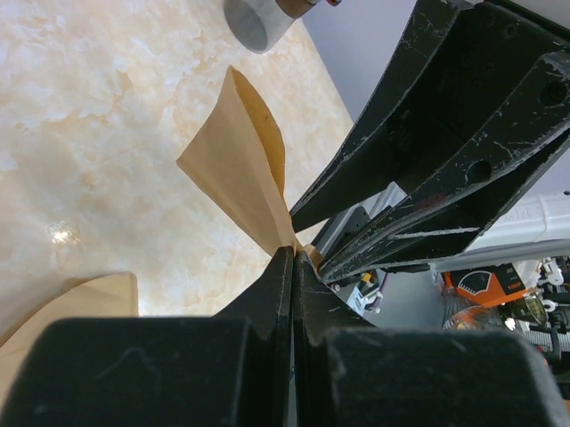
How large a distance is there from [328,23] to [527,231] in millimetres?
513

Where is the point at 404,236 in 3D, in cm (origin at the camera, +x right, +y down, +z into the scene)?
(5.3, 1.0, 15.9)

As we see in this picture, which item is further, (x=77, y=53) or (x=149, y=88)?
(x=149, y=88)

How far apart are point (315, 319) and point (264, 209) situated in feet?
0.27

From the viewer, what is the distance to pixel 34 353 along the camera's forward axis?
0.03 m

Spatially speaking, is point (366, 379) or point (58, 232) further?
point (58, 232)

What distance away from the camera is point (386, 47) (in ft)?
2.14

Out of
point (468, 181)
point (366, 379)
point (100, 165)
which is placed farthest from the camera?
point (100, 165)

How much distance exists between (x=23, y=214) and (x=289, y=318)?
253mm

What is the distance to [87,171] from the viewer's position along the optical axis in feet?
0.95

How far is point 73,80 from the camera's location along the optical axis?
297 millimetres

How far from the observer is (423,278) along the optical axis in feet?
2.48

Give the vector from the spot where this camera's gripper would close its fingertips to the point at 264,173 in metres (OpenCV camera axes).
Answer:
(-0.012, -0.037, 0.002)

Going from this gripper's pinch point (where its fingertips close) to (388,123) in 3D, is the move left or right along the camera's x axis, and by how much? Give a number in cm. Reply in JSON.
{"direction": "right", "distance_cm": 4.4}

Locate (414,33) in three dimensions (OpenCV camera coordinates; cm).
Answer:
(5.2, -7.6, 14.4)

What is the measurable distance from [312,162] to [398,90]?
0.42 metres

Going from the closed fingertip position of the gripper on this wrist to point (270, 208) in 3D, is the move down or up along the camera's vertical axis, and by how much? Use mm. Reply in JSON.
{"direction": "up", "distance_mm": 21}

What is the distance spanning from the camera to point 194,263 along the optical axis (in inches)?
13.57

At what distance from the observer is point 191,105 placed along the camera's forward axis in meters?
0.39

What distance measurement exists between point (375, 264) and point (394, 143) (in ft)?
0.20

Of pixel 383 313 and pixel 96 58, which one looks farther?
pixel 383 313

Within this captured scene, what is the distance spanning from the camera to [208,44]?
437 millimetres

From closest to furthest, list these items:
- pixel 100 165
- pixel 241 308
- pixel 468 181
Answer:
pixel 241 308
pixel 468 181
pixel 100 165

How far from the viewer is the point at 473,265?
2.545ft

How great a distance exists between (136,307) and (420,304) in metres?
0.59

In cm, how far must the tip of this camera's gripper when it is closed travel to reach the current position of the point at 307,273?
3.7

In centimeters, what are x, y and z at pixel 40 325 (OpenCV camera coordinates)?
(-16.4, 7.3, 22.7)
